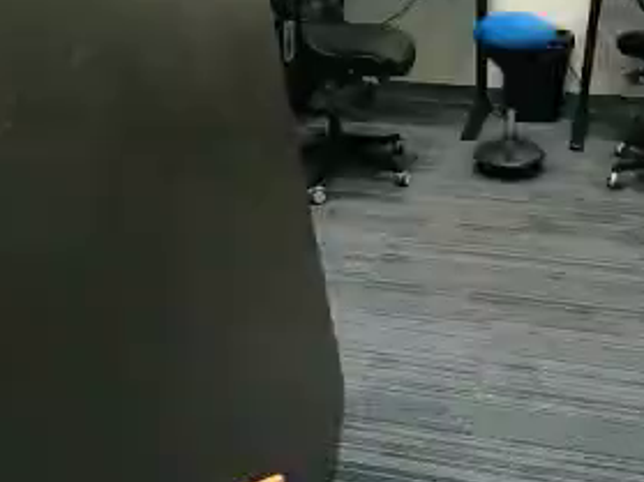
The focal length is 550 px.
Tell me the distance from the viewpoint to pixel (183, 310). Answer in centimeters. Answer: around 57.8 centimeters
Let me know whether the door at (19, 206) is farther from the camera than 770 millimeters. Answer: no
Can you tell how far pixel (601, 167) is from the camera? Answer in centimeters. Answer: around 245.0 centimeters
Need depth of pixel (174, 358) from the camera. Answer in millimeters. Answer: around 548 millimeters
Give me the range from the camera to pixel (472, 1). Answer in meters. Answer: around 3.156 meters
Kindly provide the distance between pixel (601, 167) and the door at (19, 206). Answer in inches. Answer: around 100.0 inches
